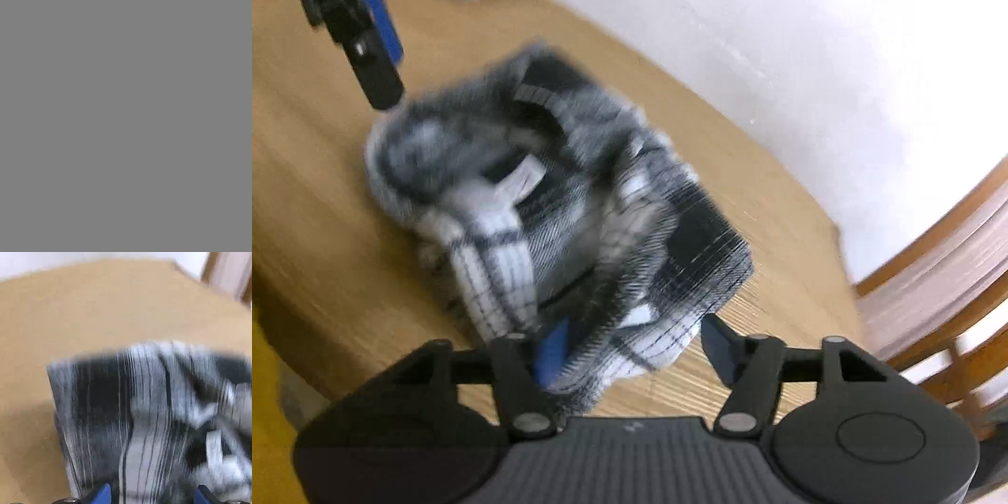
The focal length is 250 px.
The camera is separated from the spot at pixel (106,312) by 22.6in.
The camera is separated from the spot at pixel (247,289) by 70.2in.
The camera is separated from the spot at pixel (135,284) by 29.3in.
The camera is separated from the spot at pixel (42,279) by 28.0in.
The camera is separated from the spot at pixel (192,343) by 20.5in.
The camera is separated from the spot at pixel (39,390) by 14.2in.
From the lens, the spot at pixel (35,474) is about 10.3in away.
